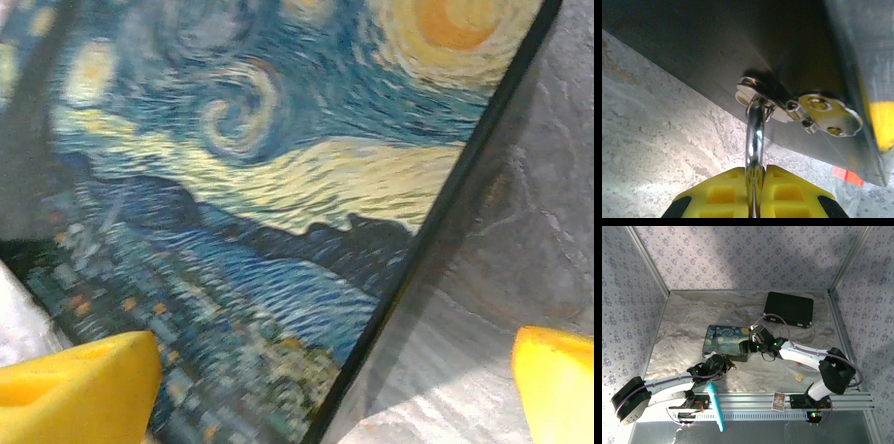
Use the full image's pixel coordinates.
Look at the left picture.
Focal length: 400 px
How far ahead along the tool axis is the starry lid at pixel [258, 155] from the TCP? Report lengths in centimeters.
5.1 centimeters.
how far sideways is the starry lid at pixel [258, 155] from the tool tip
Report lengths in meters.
Left 0.024 meters.
